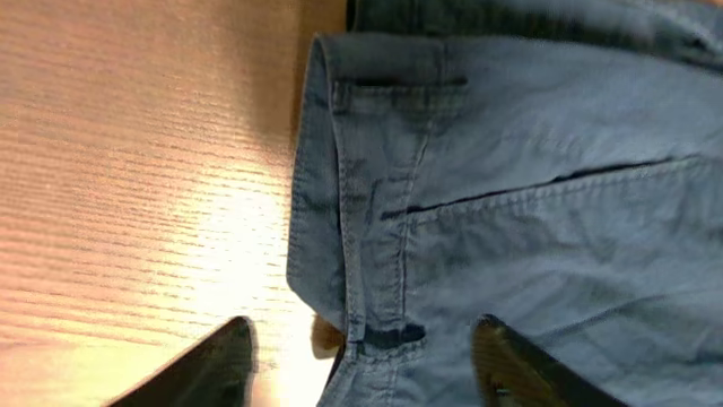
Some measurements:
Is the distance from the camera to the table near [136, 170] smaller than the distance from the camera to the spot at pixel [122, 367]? Yes.
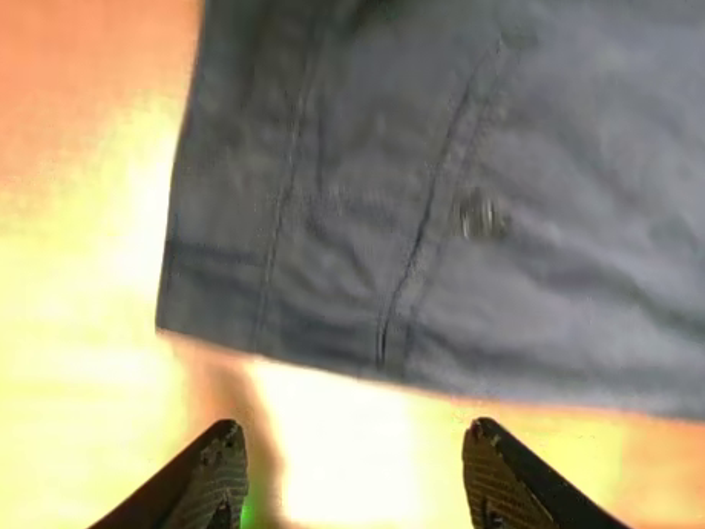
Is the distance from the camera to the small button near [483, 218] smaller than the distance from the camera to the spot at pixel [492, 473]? No.
